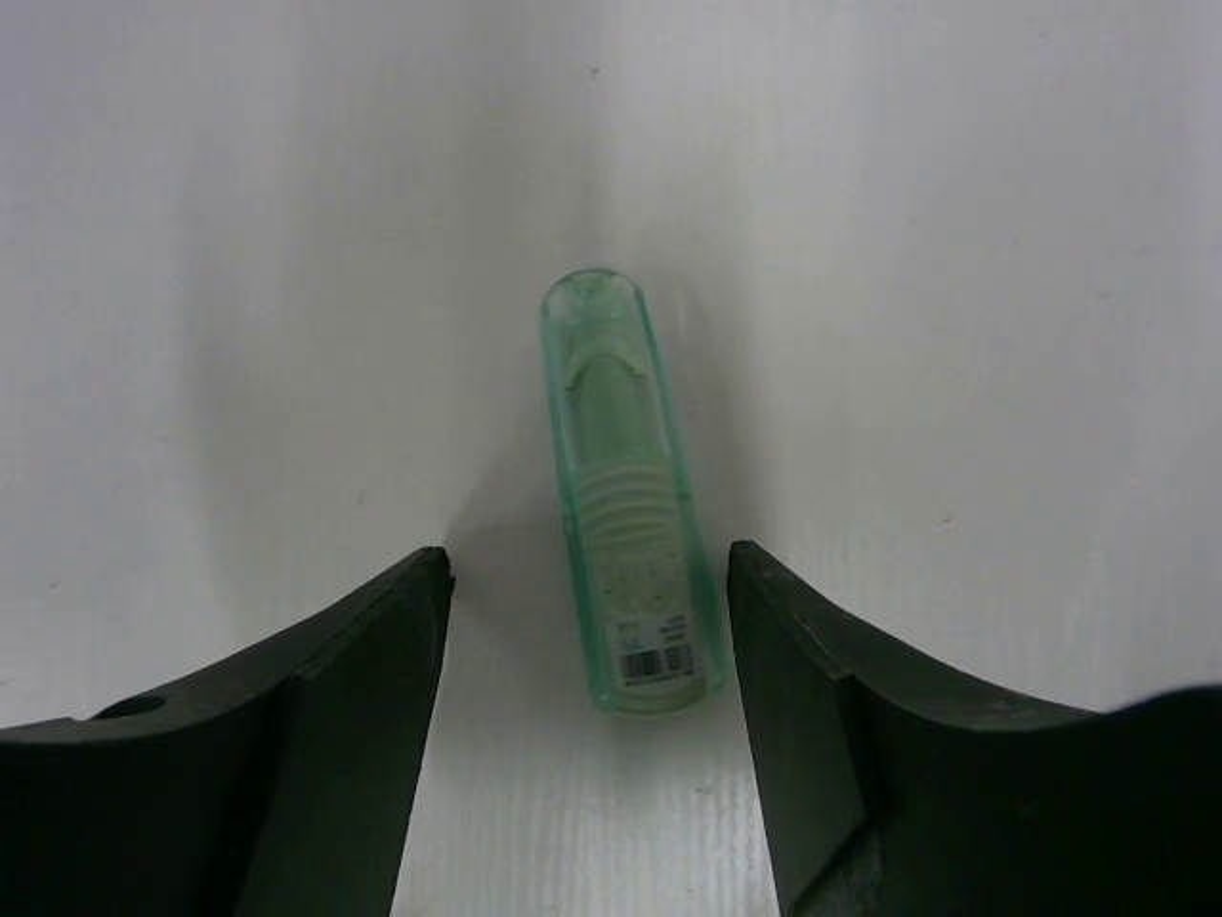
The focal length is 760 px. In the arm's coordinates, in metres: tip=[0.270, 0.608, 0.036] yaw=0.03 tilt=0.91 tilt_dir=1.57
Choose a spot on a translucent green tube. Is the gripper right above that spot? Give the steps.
Translucent green tube: pixel (621, 497)
Going straight down, the gripper lands at: (588, 561)
Offset right in the picture ≈ 0.006 m
Offset up in the picture ≈ 0.013 m
Picture right, in the arm's axes = (cos(yaw), sin(yaw)) = (cos(0.03), sin(0.03)) = (1.000, 0.030)
Picture up, in the arm's axes = (-sin(yaw), cos(yaw)) = (-0.030, 1.000)
Move = offset right · picture right + offset up · picture up = 0.006 · (1.000, 0.030) + 0.013 · (-0.030, 1.000) = (0.006, 0.013) m
New position = tip + move = (0.270, 0.608) + (0.006, 0.013) = (0.276, 0.621) m
Distance to move = √(0.006² + 0.013²) = 0.014 m
Lined up (within 0.02 m)? 0.014 < 0.02, so yes
